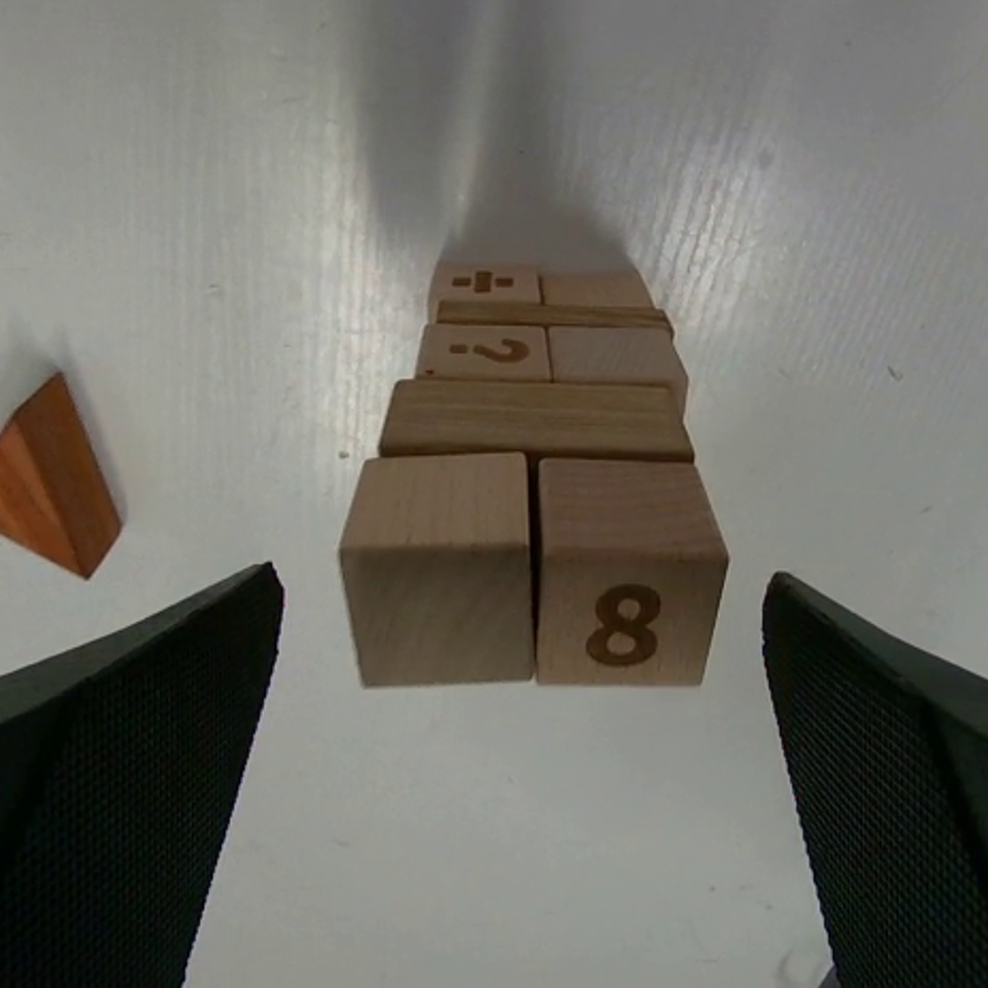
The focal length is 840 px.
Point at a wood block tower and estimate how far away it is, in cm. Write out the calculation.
Pixel: (533, 531)
Edge pixels: (363, 473), (697, 473)
Apparent span = 697 - 363 = 334 px
Physical span ≈ 5.9 cm
Distance = focal length · physical span / apparent span = 840 · 5.9 / 334 = 14.8 cm
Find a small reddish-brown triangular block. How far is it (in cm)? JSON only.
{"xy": [39, 492], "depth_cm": 24.0}
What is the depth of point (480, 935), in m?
0.428
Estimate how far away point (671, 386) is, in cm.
18.0
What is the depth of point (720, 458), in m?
0.280
